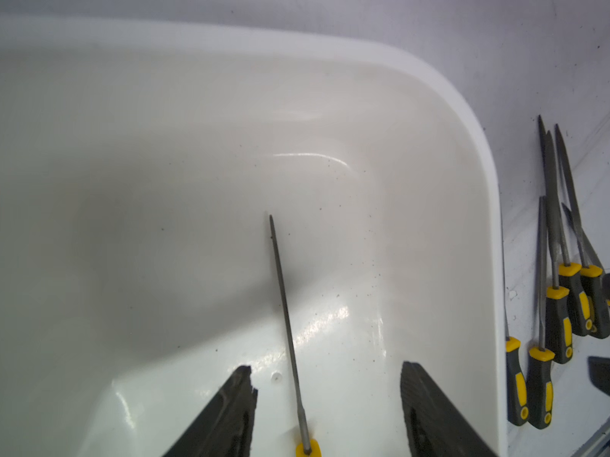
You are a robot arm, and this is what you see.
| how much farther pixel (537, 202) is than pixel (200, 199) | 8 cm |
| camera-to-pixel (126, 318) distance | 11 cm |
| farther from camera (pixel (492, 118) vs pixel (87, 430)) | pixel (492, 118) |
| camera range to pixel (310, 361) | 14 cm |
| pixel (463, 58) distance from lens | 16 cm |
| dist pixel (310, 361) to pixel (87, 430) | 10 cm |
